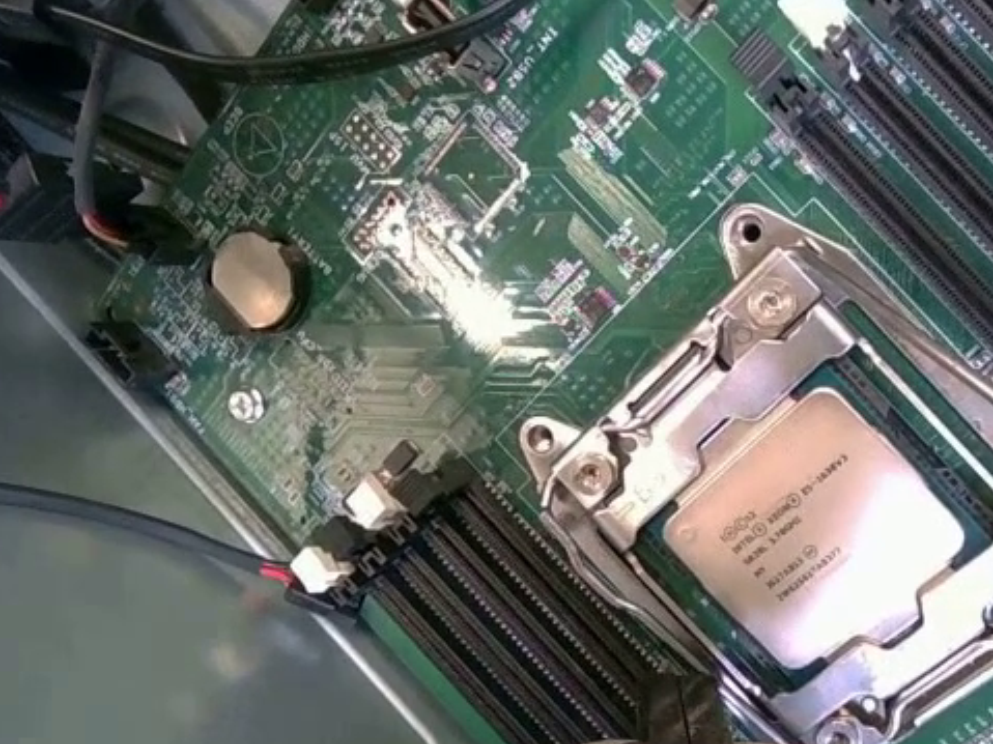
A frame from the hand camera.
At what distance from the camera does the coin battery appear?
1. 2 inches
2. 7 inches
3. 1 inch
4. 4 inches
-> 2. 7 inches
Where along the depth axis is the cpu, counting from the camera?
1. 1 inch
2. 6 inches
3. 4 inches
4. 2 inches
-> 2. 6 inches
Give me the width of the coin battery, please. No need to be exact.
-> 1 inch.
